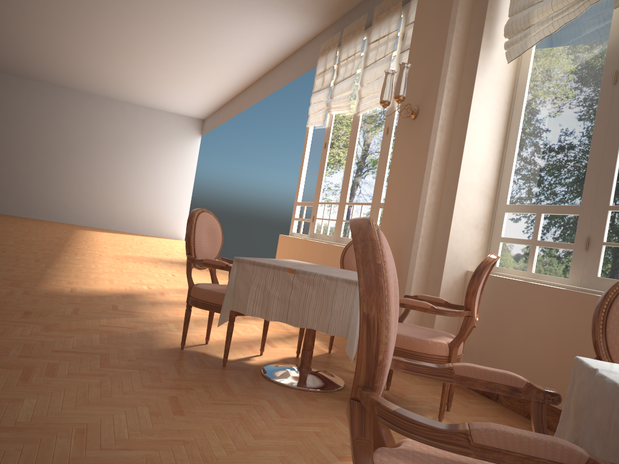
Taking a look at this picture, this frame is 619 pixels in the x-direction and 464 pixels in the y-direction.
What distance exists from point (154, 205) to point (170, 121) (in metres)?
2.74

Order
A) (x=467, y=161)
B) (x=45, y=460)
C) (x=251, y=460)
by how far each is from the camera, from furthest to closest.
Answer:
(x=467, y=161) > (x=251, y=460) > (x=45, y=460)

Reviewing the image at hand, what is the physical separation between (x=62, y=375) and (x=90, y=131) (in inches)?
600

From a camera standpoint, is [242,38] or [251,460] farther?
[242,38]

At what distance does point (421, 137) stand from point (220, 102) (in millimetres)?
11274

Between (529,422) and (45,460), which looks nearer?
(45,460)

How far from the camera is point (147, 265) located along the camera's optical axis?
8195 millimetres

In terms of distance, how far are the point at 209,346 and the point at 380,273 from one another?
2.93 meters

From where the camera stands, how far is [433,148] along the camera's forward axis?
396 centimetres

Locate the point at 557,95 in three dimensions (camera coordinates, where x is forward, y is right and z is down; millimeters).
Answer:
(3566, 1651, -950)

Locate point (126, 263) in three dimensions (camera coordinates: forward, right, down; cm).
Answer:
(805, -275, 37)

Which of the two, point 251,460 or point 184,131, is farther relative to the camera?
point 184,131

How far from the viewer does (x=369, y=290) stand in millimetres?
944

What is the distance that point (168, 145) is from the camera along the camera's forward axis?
17168mm

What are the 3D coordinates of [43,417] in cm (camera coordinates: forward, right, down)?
(210, -104, 70)

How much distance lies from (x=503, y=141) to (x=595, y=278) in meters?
1.30

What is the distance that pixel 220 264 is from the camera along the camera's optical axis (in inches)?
129

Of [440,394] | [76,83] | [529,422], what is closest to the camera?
[529,422]

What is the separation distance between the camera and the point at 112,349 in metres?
3.22

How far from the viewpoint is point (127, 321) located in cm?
406

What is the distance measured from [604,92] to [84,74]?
13.5m

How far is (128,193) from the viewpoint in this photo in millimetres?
16821

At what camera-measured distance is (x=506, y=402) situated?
11.0 ft
